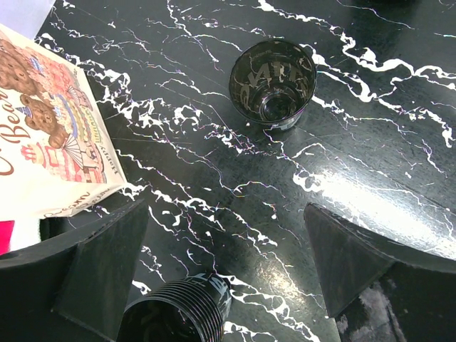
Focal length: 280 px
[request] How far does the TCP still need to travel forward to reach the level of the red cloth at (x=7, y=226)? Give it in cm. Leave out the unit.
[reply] 11.6
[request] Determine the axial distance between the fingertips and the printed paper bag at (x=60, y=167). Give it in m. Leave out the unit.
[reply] 0.115
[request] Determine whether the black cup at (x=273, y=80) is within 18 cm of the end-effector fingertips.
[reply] No
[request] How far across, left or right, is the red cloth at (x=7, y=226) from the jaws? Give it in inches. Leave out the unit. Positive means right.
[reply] -12.6
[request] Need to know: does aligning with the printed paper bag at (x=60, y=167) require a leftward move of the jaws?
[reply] Yes
